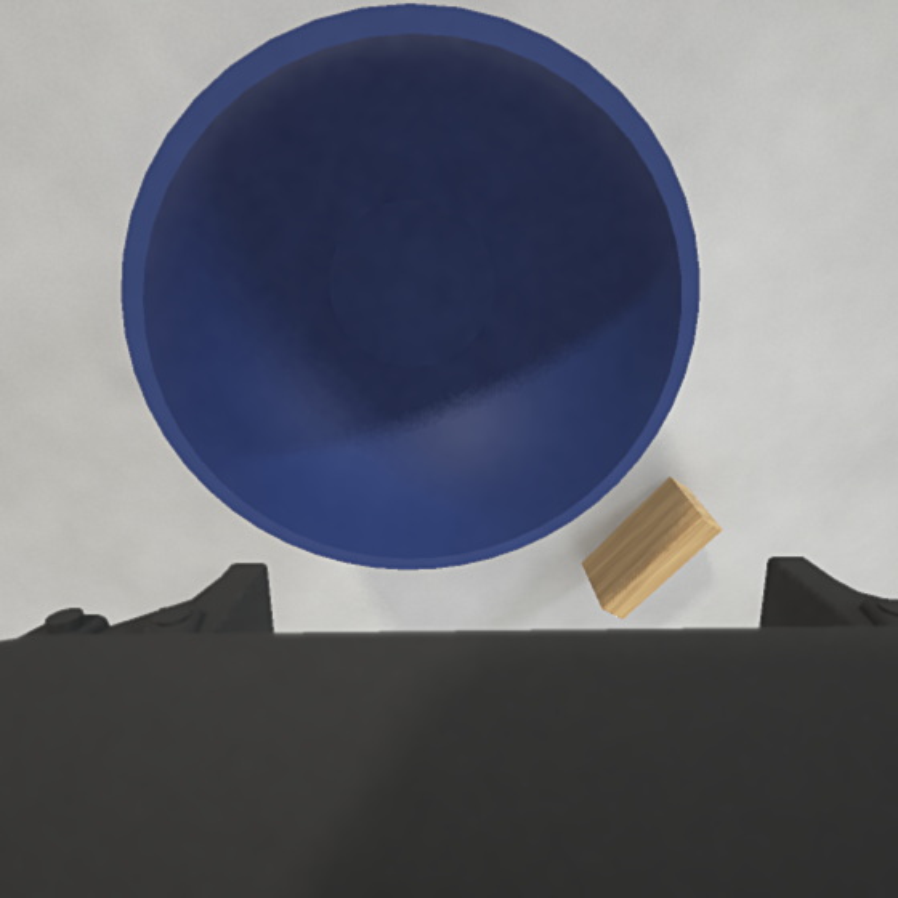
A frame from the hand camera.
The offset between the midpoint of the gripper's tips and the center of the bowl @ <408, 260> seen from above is 26 mm.
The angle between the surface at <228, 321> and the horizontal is 58°.
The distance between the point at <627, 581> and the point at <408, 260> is 163 mm.
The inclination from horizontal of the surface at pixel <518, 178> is 45°.
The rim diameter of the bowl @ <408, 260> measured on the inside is 134 mm.
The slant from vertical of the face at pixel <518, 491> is 10°.
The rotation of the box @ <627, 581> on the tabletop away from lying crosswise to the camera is 54°.
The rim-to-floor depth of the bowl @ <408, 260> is 68 mm.
